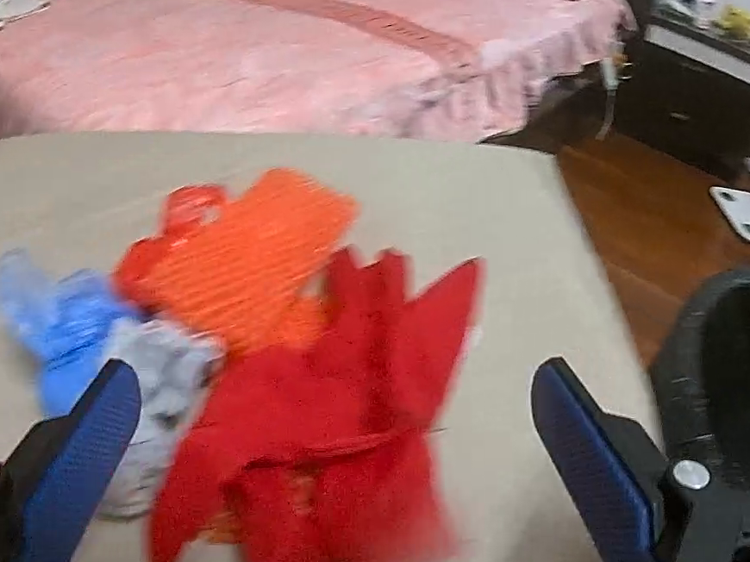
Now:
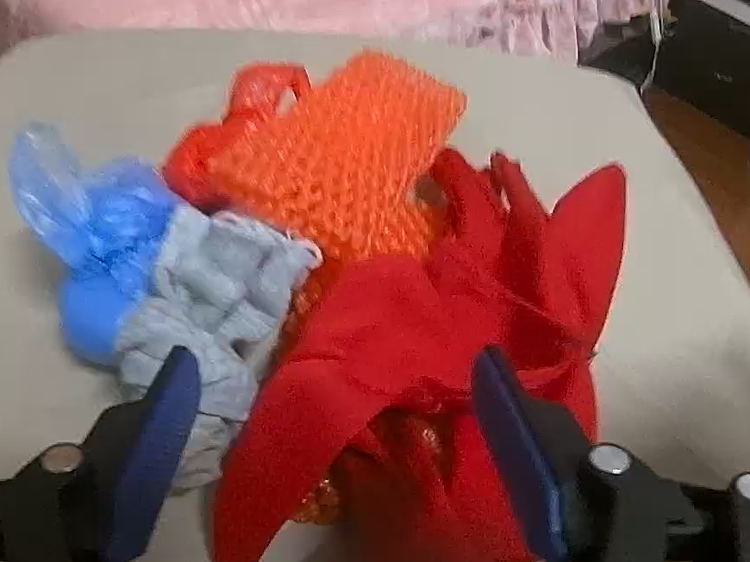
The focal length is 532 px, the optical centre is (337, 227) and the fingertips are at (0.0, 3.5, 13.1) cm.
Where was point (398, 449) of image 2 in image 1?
[272, 491]
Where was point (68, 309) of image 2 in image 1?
[45, 391]
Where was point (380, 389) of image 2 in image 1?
[254, 449]
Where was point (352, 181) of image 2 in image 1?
[251, 288]
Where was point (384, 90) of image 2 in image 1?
[284, 205]
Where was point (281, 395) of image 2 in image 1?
[185, 452]
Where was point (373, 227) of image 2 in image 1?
[268, 324]
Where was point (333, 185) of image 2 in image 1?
[235, 293]
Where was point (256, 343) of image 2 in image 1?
[176, 415]
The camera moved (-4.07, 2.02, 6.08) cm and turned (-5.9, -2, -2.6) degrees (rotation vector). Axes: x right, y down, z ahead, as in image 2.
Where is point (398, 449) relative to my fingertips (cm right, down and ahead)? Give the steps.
In image 1: (272, 491)
Lens distortion: too large to triangulate
Depth by eye ≈ 13.7 cm
Right of the camera ≈ 1.7 cm
Down from the camera ≈ 6.1 cm
Offset = (right, down, depth) − fingertips = (1.7, 6.1, 13.7) − (0.0, 3.5, 13.1) = (1.7, 2.6, 0.6) cm
Would closing now pinch that exact spot? no
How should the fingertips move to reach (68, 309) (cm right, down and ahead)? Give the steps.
In image 1: (45, 391)
Lens distortion: too large to triangulate
Depth by eye ≈ 17.3 cm
Right of the camera ≈ -9.7 cm
Down from the camera ≈ 3.0 cm
Offset = (right, down, depth) − fingertips = (-9.7, 3.0, 17.3) − (0.0, 3.5, 13.1) = (-9.7, -0.5, 4.2) cm
Would closing now pinch that exact spot? no
